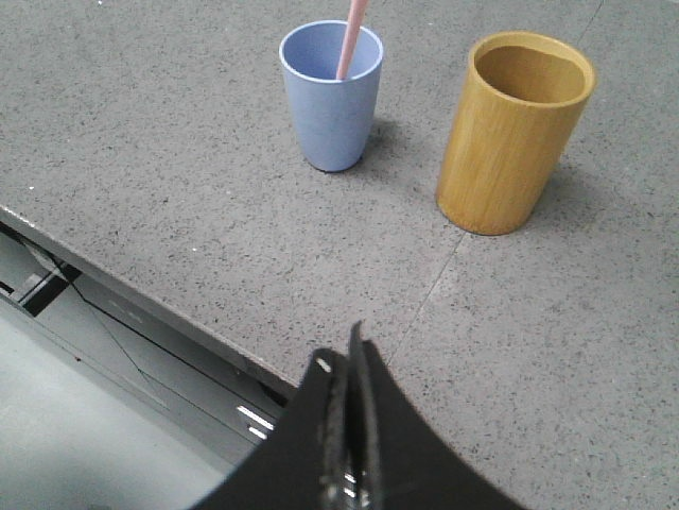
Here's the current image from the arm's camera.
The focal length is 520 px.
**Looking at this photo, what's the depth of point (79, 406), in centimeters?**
117.4

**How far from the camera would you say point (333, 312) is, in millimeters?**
382

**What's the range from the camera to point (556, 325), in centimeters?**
37.6

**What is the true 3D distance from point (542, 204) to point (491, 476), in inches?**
9.0

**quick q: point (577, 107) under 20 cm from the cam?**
Nope.

